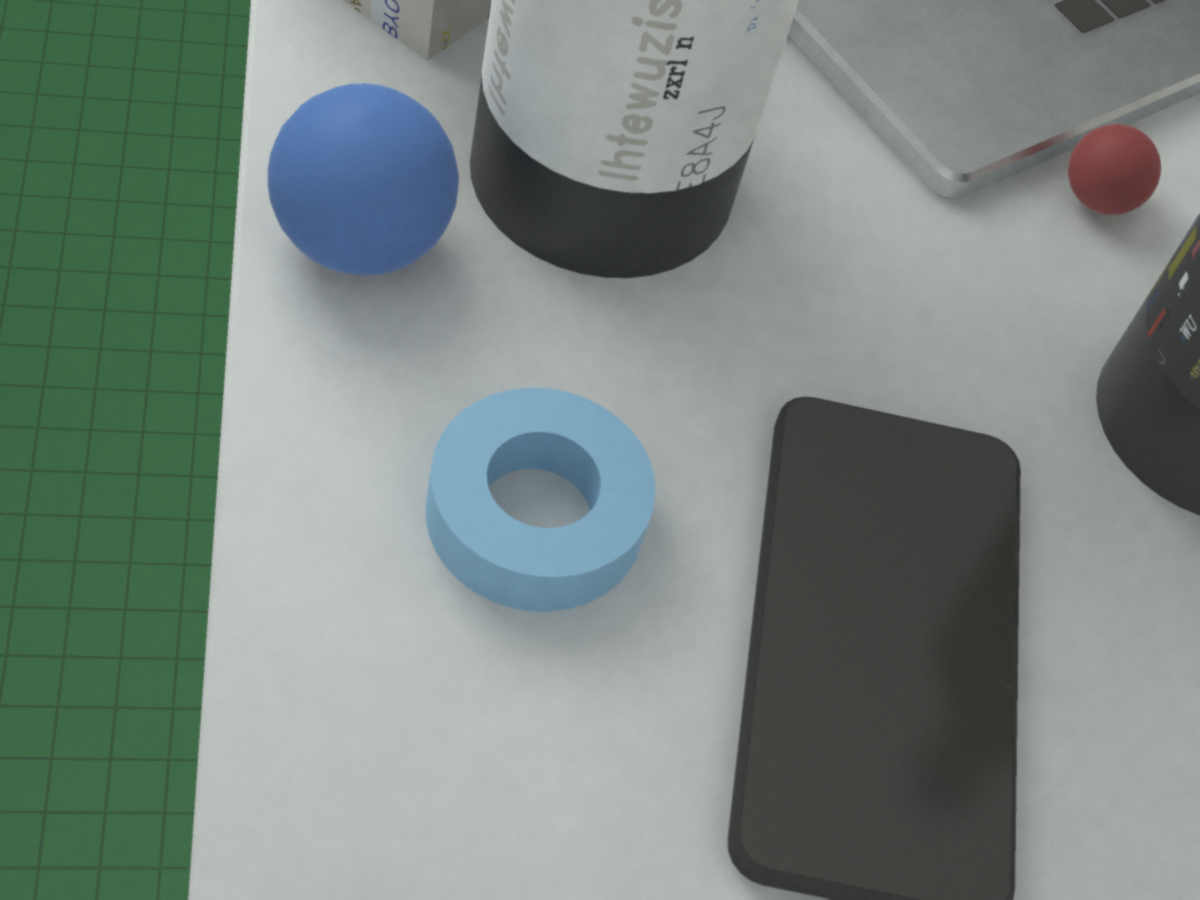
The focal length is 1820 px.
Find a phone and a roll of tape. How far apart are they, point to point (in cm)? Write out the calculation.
Phone: at (882, 662), depth ≈ 50.0 cm
Roll of tape: at (518, 548), depth ≈ 49.0 cm
Gap in the image plane ≈ 10.5 cm
Depth gap = 50.0 - 49.0 = 1.0 cm
Distance = √(gap in the image plane² + depth gap²) = √(10.5² + 1.0²) = 10.5 cm
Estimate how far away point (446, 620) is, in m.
0.496
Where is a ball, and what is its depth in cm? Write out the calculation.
Pixel: (363, 179)
Edges: (268, 168), (457, 189)
Span in pixels = √((457 - 268)² + (189 - 168)²) = 190 px
Actual span ≈ 5.5 cm
Depth = focal length × actual span / span in pixels = 1820 × 5.5 / 190 = 52.7 cm
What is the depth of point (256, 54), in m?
0.605
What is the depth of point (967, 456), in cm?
54.6
